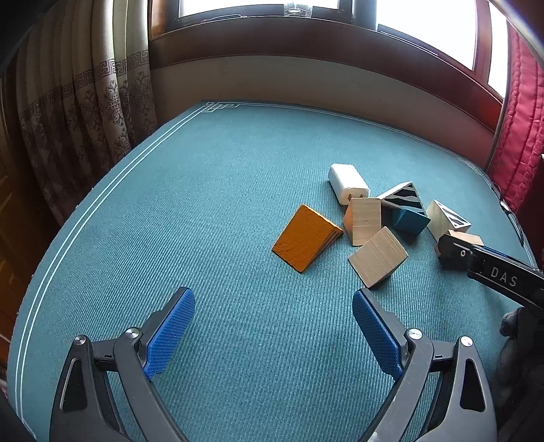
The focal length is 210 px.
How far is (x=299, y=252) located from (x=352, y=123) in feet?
1.12

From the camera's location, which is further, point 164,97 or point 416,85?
point 164,97

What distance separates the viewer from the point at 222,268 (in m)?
0.14

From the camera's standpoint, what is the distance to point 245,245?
157 mm

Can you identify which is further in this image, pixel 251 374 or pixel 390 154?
pixel 390 154

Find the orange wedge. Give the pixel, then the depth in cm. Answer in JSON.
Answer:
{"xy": [306, 238], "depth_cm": 14.2}

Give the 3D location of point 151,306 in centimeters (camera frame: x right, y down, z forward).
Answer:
(-8.2, 5.2, 11.8)

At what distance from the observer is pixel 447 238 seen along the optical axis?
13.6cm

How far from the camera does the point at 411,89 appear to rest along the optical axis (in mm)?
332

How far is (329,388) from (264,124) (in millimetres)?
351

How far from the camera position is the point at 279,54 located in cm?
35.9

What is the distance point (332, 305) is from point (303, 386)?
5.6cm

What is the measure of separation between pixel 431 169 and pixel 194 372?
0.41 metres

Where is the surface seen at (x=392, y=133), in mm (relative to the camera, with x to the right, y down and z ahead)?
(256, -205, 353)

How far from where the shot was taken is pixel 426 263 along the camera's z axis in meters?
0.15

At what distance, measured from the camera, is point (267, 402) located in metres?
0.09

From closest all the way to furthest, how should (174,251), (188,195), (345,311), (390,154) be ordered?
1. (345,311)
2. (174,251)
3. (188,195)
4. (390,154)

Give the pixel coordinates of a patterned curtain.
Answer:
[78, 119]

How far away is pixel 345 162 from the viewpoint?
24.7 centimetres
